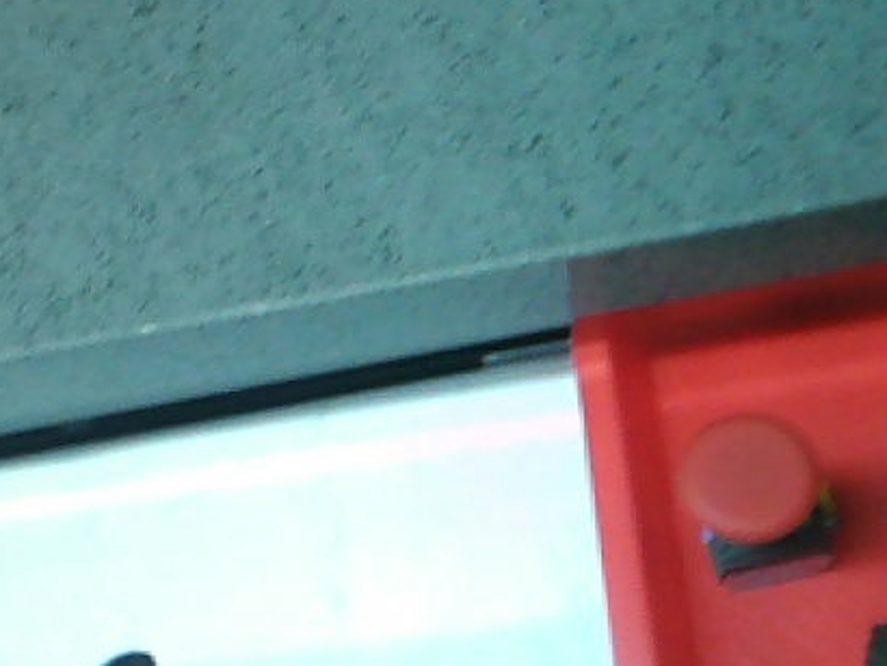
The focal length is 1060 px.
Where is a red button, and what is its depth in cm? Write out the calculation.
Location: (747, 476)
Edge pixels: (703, 430), (799, 526)
Size in the image = sqrt((799 - 703)^2 + (526 - 430)^2) = 136 px
Physical size: about 3.7 cm
Distance = focal length * physical size / size in the image = 1060 * 3.7 / 136 = 28.8 cm
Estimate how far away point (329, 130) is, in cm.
35.5
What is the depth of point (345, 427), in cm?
42.3
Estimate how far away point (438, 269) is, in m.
0.324
